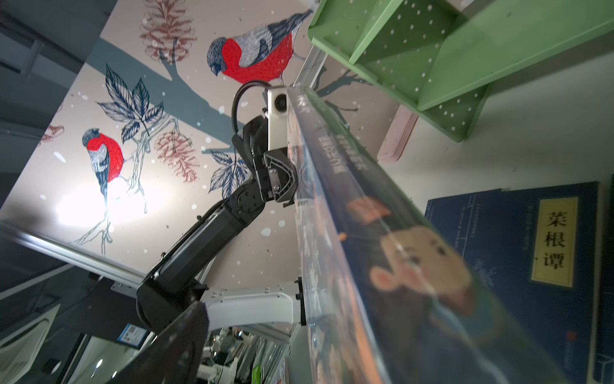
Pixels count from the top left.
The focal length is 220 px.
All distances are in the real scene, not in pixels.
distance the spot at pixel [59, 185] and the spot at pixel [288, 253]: Around 71.7 cm.
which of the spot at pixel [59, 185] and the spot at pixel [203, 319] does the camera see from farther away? The spot at pixel [59, 185].
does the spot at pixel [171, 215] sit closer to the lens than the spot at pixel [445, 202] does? No.
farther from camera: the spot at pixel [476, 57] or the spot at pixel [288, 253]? The spot at pixel [288, 253].
